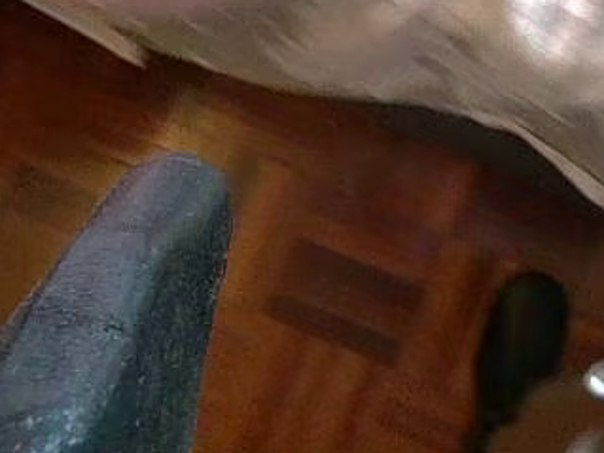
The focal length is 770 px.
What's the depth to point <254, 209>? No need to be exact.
0.68 meters.
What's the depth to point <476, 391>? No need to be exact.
0.67 meters.
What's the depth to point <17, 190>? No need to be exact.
0.73 meters.
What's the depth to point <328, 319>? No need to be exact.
0.68 meters.
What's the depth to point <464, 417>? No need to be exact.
0.67 meters.
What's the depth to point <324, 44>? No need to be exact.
0.28 meters.
